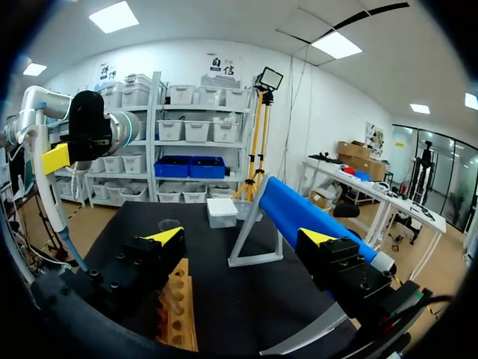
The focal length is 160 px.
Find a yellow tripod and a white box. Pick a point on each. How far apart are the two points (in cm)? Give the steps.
Yellow tripod: pixel (266, 99), depth ≈ 175.0 cm
White box: pixel (196, 129), depth ≈ 160.5 cm
Offset across the image ≈ 89.2 cm
Depth offset = 175.0 − 160.5 = 14.5 cm
Distance = √(offset across the image² + depth offset²) = √(89.2² + 14.5²) = 90.4 cm
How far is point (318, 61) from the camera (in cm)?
208.3
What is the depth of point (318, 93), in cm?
245.0
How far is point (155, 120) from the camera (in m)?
1.57
